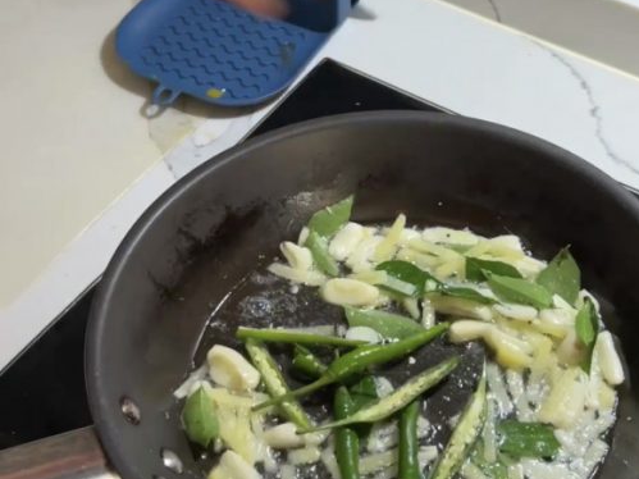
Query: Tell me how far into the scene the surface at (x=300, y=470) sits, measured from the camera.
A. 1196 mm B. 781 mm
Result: B
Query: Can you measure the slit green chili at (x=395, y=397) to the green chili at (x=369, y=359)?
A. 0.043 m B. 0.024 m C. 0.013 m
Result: B
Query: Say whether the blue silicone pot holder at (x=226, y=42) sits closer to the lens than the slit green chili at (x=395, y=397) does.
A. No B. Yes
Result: A
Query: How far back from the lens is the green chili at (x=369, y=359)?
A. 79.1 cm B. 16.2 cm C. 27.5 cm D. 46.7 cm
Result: A
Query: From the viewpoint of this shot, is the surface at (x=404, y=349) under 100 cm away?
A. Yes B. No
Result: A
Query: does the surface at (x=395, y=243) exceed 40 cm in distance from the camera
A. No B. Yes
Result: B
